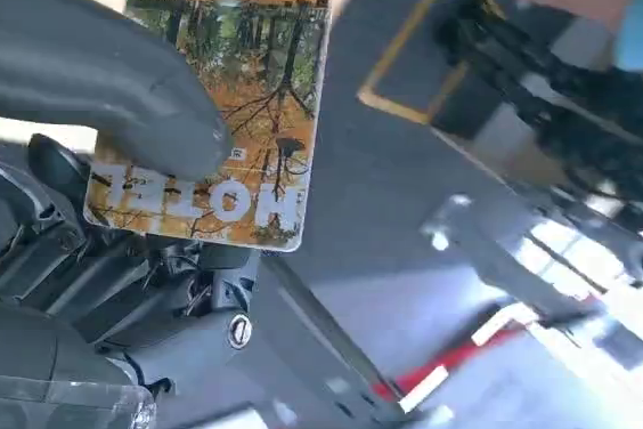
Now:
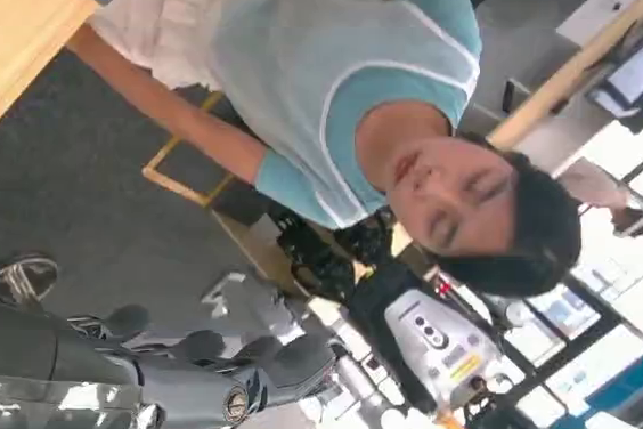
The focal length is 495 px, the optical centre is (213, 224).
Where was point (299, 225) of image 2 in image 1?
[562, 116]
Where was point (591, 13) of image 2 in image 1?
out of view
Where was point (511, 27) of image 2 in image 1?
out of view
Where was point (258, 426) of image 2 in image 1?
[488, 361]
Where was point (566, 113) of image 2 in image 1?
out of view
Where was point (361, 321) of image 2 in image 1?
out of view
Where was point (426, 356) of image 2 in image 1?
out of view
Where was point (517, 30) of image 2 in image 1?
out of view
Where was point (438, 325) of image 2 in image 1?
out of view
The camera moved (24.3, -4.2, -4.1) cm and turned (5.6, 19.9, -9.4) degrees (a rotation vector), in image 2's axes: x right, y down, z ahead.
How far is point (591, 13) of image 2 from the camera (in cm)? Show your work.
Match in image 1: out of view, so can't triangulate
Depth ≈ 220.8 cm
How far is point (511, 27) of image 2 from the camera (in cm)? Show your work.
Match in image 1: out of view, so can't triangulate
Depth ≈ 268.4 cm
